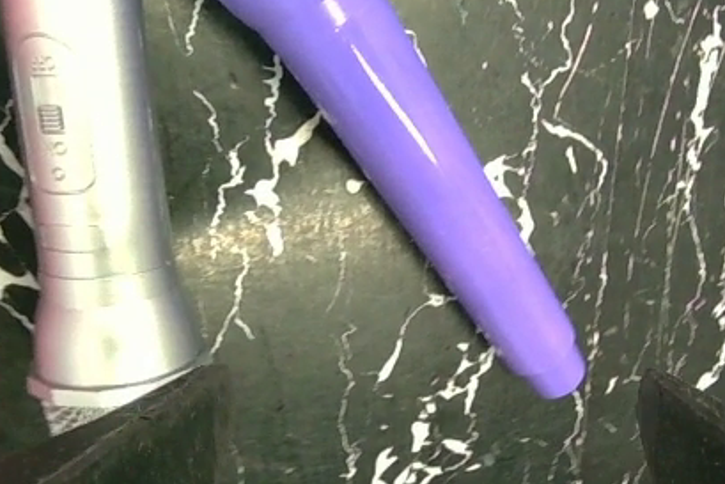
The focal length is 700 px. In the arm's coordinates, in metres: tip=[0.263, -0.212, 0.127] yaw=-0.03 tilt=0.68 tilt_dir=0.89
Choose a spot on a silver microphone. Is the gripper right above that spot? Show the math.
Silver microphone: at (119, 335)
Spot straight below the gripper: (296, 254)
Offset right in the image ≈ -0.060 m
Offset up in the image ≈ -0.005 m
Image right, in the arm's axes = (cos(yaw), sin(yaw)) = (cos(-0.03), sin(-0.03)) = (1.000, -0.030)
Image up, in the arm's axes = (-sin(yaw), cos(yaw)) = (0.030, 1.000)
Move = offset right × image right + offset up × image up = -0.060 × (1.000, -0.030) + (-0.005) × (0.030, 1.000) = (-0.060, -0.003) m
Target = tip + move = (0.263, -0.212) + (-0.060, -0.003) = (0.203, -0.215) m
Length of the move = √((-0.060)² + (-0.003)²) = 0.060 m
Lined up (within 0.02 m)? 0.060 ≥ 0.02, so no
